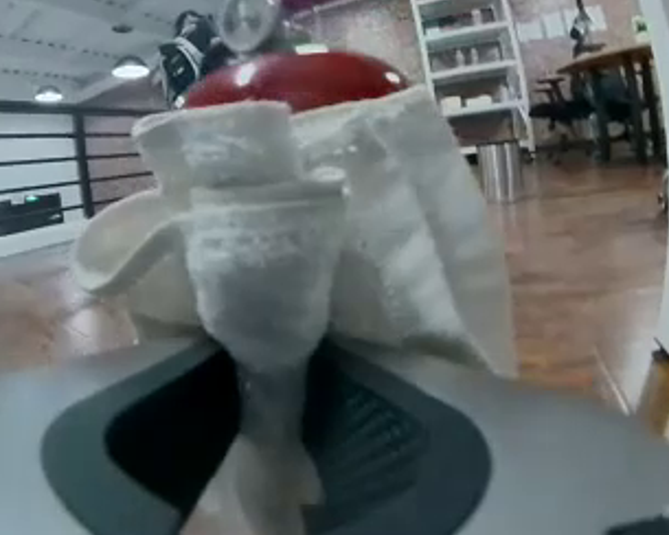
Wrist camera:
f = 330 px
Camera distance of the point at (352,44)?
3.807 m
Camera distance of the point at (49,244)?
1.828 m
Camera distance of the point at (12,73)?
3.962 m
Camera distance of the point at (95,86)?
4.849 m
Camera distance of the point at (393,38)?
3.633 m
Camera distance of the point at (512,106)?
3.138 m
